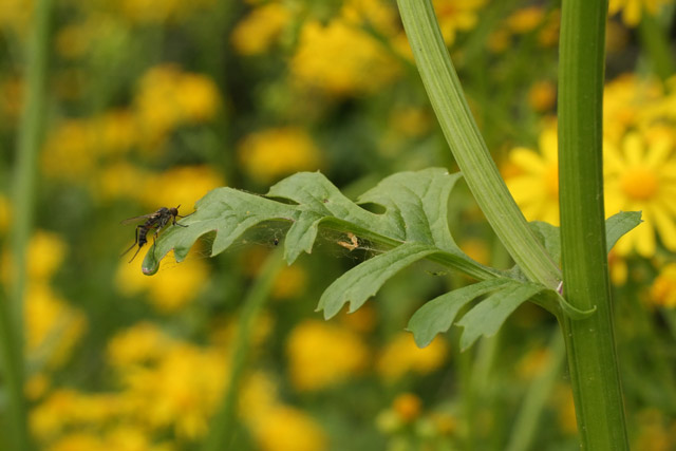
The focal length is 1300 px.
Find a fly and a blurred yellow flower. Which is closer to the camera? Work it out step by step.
Fly: at (151, 226), depth ≈ 15.2 cm
Blurred yellow flower: at (341, 59), depth ≈ 30.0 cm
Compare the depths: 15.2 < 30.0
Closer: fly
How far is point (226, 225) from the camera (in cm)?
12.7
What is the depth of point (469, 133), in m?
0.12
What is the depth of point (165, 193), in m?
0.40
